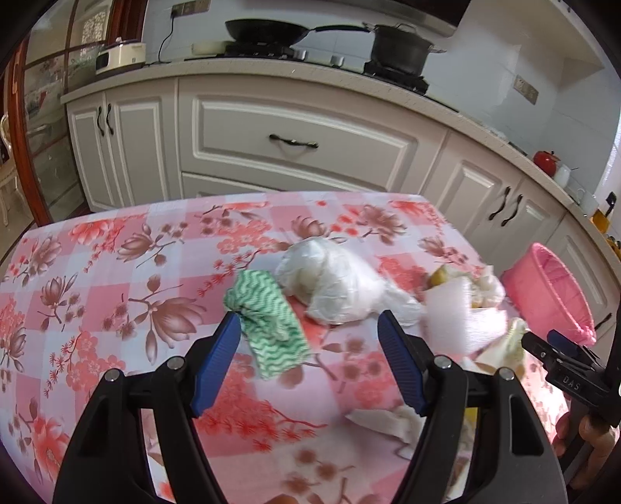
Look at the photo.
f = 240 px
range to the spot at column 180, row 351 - 0.17 m
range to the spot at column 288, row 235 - 0.29 m
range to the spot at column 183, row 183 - 0.72 m
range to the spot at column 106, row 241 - 0.22 m
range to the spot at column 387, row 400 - 0.17 m
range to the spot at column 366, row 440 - 0.14 m
